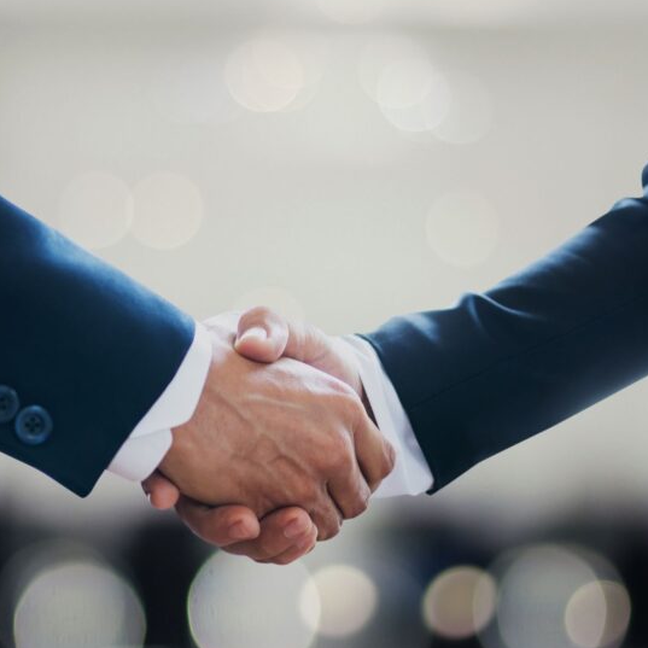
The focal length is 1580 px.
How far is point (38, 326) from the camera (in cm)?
77.9
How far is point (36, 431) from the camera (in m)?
0.775
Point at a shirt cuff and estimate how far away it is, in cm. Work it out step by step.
Pixel: (165, 413)
Edges: (127, 478), (210, 332)
Size in the image = sqrt((210 - 127)**2 + (478 - 332)**2) = 168 px
Physical size ~ 9.0 cm
Distance = focal length * physical size / size in the image = 1580 * 9.0 / 168 = 84.6 cm
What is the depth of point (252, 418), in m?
0.913
